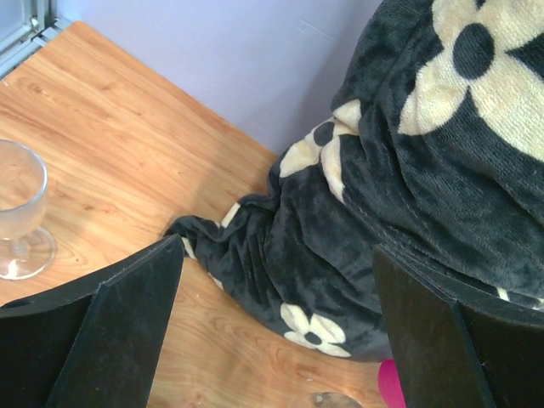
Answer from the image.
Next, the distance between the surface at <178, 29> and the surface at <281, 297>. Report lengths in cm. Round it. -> Looks like 41 centimeters.
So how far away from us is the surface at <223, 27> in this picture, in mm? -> Maybe 469 millimeters.
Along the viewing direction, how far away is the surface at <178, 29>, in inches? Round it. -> It's roughly 19 inches from the lens.
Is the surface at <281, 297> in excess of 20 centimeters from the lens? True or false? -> true
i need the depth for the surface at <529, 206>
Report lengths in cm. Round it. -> Roughly 23 centimeters from the viewpoint.
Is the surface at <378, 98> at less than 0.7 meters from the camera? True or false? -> true
